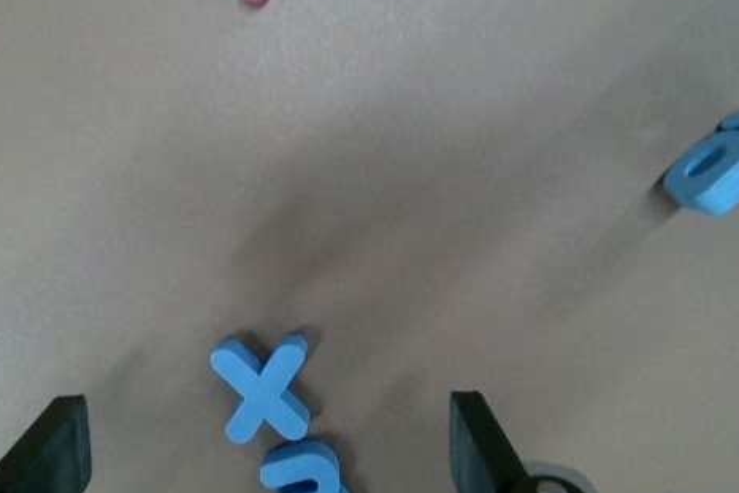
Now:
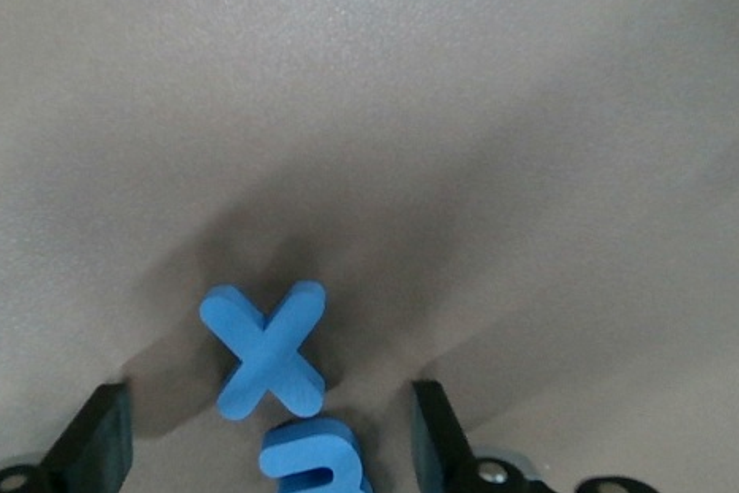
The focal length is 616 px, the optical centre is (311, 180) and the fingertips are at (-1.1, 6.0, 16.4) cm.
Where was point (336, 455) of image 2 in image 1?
[320, 470]
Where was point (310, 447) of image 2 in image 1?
[299, 464]
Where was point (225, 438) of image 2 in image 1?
[234, 457]
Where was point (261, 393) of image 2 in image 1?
[259, 422]
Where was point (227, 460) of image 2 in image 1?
[236, 474]
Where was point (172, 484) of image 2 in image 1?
out of view
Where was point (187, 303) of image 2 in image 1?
[201, 353]
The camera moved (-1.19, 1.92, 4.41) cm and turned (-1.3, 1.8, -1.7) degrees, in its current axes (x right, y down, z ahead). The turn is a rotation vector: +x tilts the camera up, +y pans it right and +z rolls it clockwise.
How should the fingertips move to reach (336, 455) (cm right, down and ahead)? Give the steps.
In image 1: (320, 470)
Lens distortion: small
Corrected for the turn = (320, 470) rotated by (1.3, -1.8, 1.7) degrees = (292, 453)
Shift in x = 292 − 336 = -44 px
Pixels from centre = 292 − 311 = -19 px
Depth = (focal length × move right − pixels from centre × move ahead) / shift = (616 × (-1.19) − (-19) × 4.41) / (-44) = (-733.04 − (-83.79)) / (-44) = -649.25 / (-44) = 14.8 cm
Right of the camera = (x − centre x) × depth / focal length = (336 − 311) × 14.8 / 616 = 0.6 cm
Down from the camera = (y − centre y) × depth / focal length = (455 − 180) × 14.8 / 616 = 6.6 cm
From the fingertips = (right, down, depth) − fingertips = (0.6, 6.6, 14.8) − (-1.1, 6.0, 16.4) = (1.7, 0.6, -1.6) cm
If I closed now, would that point be between the fingertips? yes
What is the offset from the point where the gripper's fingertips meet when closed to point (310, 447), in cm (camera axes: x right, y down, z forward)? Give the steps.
In image 1: (299, 464)
Lens distortion: small
Corrected for the turn = (299, 464) rotated by (1.3, -1.8, 1.7) degrees = (272, 447)
Shift in x = 272 − 310 = -38 px
Pixels from centre = 272 − 311 = -39 px
Depth = (focal length × move right − pixels from centre × move ahead) / shift = (616 × (-1.19) − (-39) × 4.41) / (-38) = (-733.04 − (-171.99)) / (-38) = -561.05 / (-38) = 14.8 cm
Right of the camera = (x − centre x) × depth / focal length = (310 − 311) × 14.8 / 616 = 0.0 cm
Down from the camera = (y − centre y) × depth / focal length = (447 − 180) × 14.8 / 616 = 6.4 cm
From the fingertips = (right, down, depth) − fingertips = (0.0, 6.4, 14.8) − (-1.1, 6.0, 16.4) = (1.1, 0.4, -1.6) cm
If I closed now, would that point be between the fingertips? yes
